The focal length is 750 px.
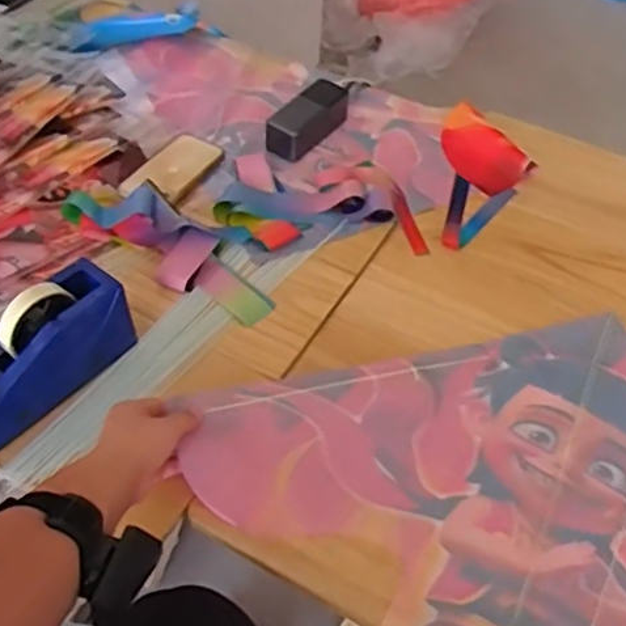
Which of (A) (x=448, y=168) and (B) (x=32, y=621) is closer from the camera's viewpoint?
(B) (x=32, y=621)

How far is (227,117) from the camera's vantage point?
1096 mm

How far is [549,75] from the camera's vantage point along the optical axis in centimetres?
210.9

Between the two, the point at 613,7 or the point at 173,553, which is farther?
the point at 613,7

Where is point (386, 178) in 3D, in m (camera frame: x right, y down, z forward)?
(0.097, -0.176, 1.001)

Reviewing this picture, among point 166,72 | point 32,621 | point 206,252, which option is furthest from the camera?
point 166,72

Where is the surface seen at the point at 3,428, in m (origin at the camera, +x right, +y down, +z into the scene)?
(-0.297, 0.111, 0.704)

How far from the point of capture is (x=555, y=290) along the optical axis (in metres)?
0.915

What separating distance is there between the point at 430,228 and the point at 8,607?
67.1cm

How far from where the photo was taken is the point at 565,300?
0.906m

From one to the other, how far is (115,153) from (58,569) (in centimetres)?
62.4

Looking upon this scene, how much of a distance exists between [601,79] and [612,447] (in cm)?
165.0

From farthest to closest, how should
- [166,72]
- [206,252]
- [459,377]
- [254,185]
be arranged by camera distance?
[166,72], [254,185], [206,252], [459,377]

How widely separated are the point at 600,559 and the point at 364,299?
0.371 metres

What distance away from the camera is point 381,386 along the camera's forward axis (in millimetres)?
787

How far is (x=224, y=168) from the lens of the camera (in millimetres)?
1017

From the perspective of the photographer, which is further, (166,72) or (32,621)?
(166,72)

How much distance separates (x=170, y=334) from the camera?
827mm

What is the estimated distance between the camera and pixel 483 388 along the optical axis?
2.621 feet

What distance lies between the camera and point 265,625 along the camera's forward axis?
1.101 metres

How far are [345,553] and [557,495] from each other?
0.212 meters

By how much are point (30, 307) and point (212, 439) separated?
21.3 cm

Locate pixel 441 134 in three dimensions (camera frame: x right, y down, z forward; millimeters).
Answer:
(178, -247, 1064)
